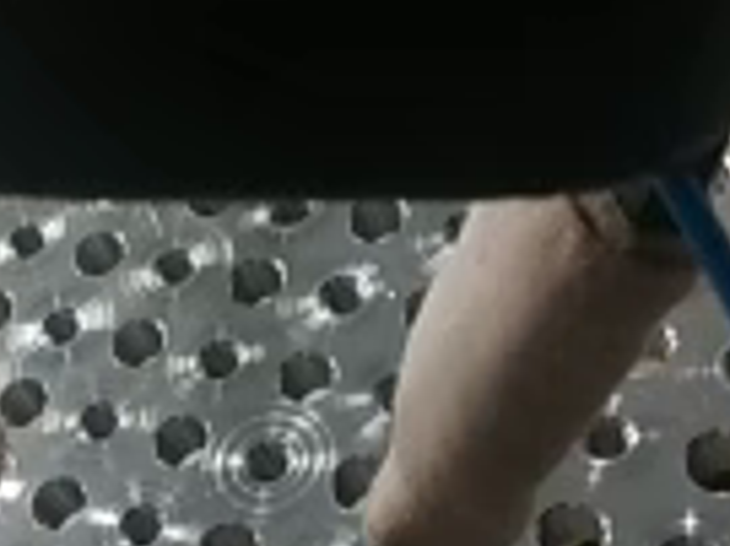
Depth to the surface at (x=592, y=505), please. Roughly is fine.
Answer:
21cm
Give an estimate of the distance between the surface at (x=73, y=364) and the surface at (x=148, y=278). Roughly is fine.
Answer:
2cm
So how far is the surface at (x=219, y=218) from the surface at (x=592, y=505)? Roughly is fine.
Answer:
8cm
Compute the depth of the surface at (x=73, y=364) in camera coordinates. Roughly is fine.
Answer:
24cm
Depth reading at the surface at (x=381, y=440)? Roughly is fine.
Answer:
22cm
